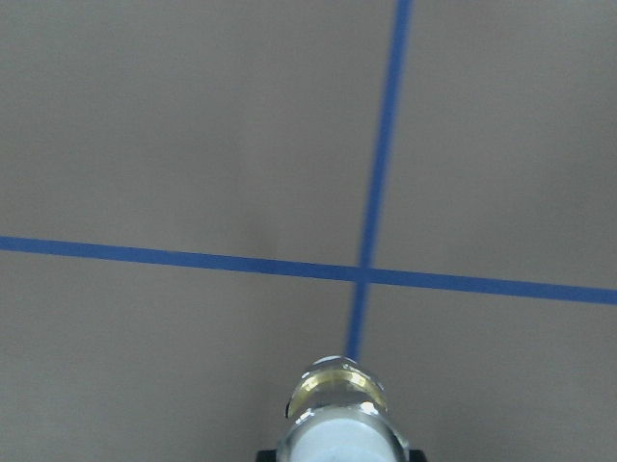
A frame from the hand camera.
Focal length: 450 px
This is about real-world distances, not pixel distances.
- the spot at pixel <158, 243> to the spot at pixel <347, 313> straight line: 14 centimeters.
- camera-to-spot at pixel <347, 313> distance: 31 centimeters.
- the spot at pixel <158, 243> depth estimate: 31 centimeters.
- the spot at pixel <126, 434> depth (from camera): 33 centimeters.
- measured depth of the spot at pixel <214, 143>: 31 centimeters.
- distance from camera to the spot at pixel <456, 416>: 31 centimeters.
